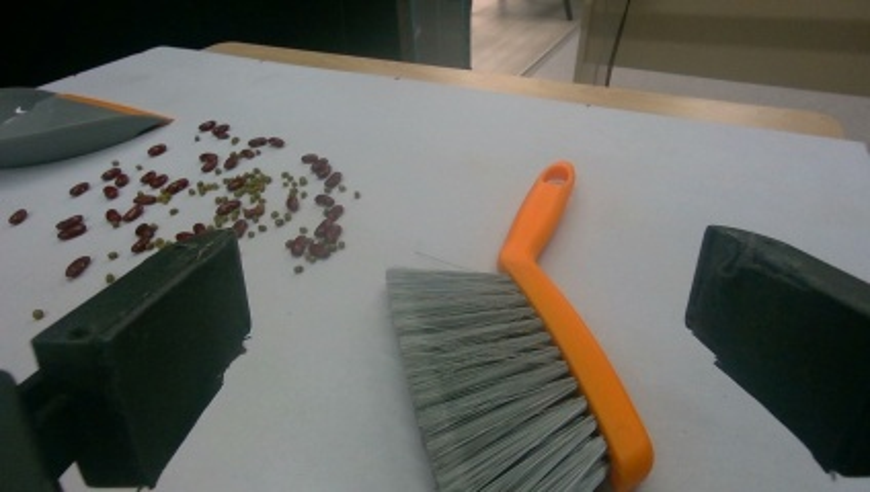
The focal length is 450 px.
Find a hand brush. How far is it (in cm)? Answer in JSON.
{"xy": [530, 423], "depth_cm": 16.7}
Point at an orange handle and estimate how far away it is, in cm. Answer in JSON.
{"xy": [620, 425], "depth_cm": 15.9}
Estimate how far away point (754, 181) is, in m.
0.296
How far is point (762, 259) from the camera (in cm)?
6.6
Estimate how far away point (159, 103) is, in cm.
46.3
